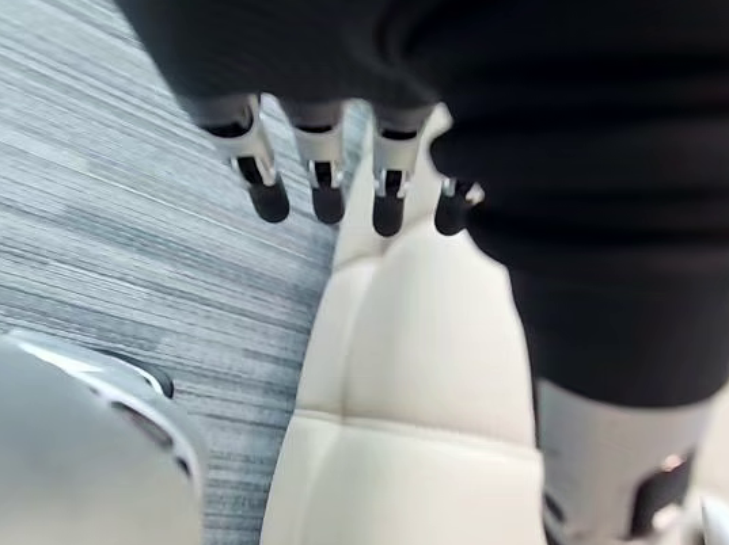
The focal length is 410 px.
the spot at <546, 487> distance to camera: 66 millimetres.
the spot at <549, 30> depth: 42 millimetres.
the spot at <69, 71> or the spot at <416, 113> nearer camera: The spot at <416, 113>.
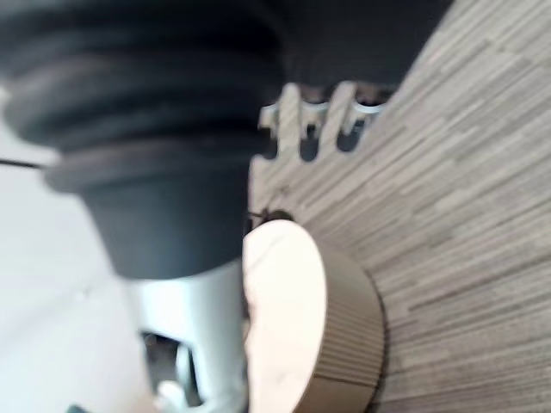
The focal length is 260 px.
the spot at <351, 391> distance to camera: 546 millimetres.
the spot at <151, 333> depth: 112 millimetres.
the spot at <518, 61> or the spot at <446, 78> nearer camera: The spot at <518, 61>.
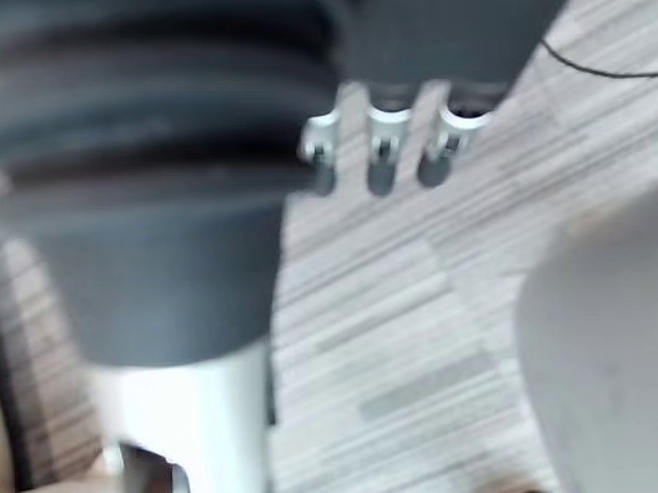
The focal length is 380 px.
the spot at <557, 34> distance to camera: 647 millimetres.
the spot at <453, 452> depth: 522 millimetres.
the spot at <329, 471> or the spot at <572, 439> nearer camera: The spot at <572, 439>.
